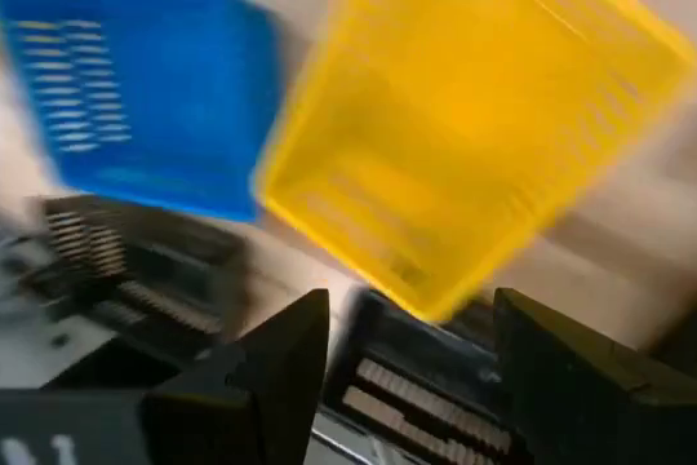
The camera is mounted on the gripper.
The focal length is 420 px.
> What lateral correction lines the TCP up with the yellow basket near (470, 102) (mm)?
37 mm to the right
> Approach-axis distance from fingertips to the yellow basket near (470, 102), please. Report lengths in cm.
12.0 cm
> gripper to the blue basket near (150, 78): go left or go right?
Left
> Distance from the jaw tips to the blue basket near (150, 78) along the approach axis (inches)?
7.2 in
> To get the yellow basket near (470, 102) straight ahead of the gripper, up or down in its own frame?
Up
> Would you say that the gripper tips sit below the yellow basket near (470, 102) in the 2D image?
Yes
